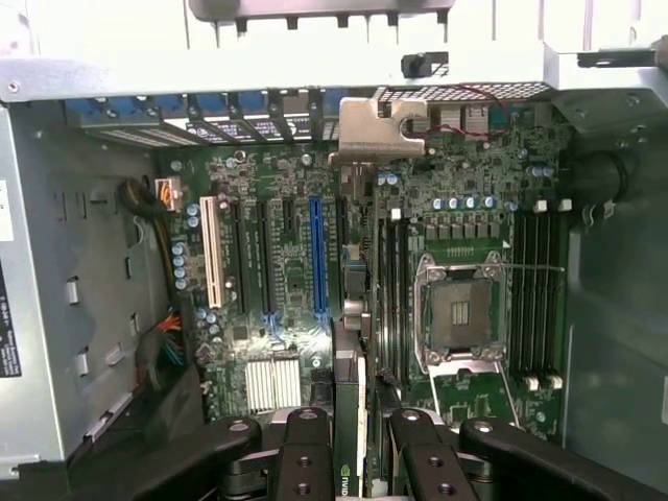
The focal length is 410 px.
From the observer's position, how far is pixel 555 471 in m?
0.083

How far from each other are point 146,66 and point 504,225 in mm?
277

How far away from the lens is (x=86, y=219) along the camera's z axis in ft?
0.726

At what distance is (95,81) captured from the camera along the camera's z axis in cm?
16.4

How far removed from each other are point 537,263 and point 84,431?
33.3cm

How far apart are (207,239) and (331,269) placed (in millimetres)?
99

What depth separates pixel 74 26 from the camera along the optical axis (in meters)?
0.317

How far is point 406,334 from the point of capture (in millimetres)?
341

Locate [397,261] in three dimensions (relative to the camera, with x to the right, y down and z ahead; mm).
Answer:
(51, 5, 331)

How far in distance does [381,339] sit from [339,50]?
0.235m

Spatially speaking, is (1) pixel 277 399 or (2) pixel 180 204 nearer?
(2) pixel 180 204

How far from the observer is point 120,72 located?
163 millimetres

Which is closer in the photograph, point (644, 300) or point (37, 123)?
point (37, 123)

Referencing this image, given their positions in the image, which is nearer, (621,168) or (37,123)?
(37,123)

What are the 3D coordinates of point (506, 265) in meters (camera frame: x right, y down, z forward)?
(0.138, 0.008, 0.326)

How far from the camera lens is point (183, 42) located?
0.321m

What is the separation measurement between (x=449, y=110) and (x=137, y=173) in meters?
0.223

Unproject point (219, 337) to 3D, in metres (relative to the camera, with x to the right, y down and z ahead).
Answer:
(-0.093, 0.067, 0.336)

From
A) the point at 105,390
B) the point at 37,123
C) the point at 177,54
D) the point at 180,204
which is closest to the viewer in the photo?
the point at 177,54

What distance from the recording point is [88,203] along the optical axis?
0.735 ft

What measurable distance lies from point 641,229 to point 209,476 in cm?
28.9

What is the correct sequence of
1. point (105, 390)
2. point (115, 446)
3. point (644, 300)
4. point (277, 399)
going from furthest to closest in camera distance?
1. point (277, 399)
2. point (644, 300)
3. point (105, 390)
4. point (115, 446)

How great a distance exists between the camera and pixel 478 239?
333 mm
